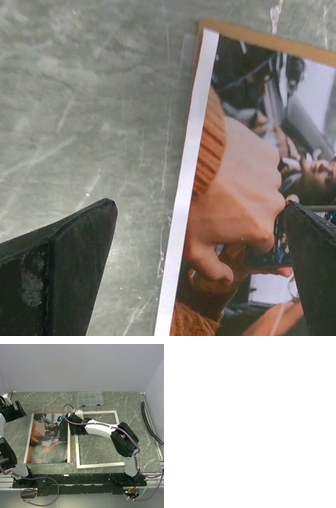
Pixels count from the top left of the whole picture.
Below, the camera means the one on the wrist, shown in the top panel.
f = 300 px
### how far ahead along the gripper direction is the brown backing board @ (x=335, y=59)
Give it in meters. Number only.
0.220

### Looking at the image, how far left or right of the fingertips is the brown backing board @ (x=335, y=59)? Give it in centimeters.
13.9 right

